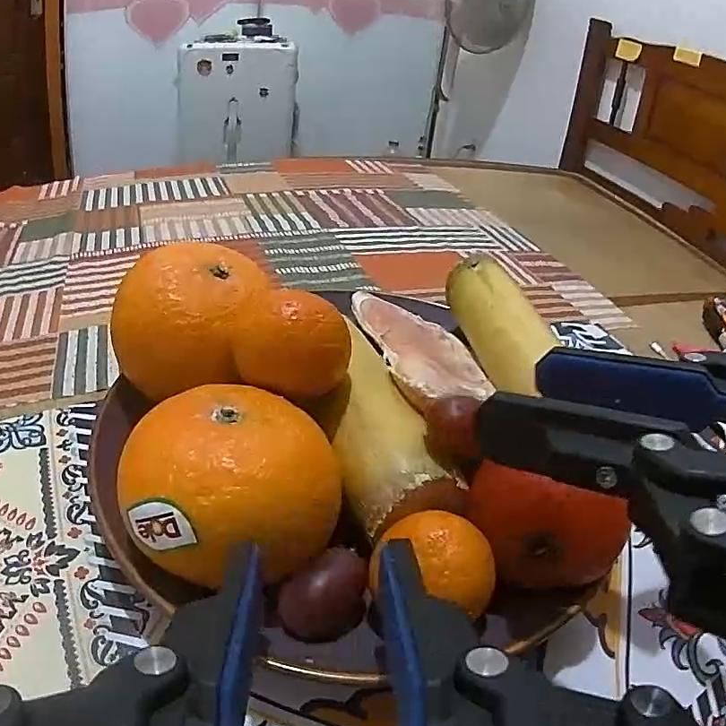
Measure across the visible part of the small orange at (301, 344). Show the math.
True size ≈ 3.6 cm
Edges: (233, 344), (350, 344)
Size in the image = 350 - 233 = 117 px
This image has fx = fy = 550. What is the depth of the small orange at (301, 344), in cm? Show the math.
Depth = focal length * true size / size in the image = 550 * 3.6 / 117 = 16.9 cm
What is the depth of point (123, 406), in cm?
19.6
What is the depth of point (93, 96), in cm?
157.0
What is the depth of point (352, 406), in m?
0.174
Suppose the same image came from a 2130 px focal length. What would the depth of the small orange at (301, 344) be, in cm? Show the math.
Depth = focal length * true size / size in the image = 2130 * 3.6 / 117 = 65.5 cm
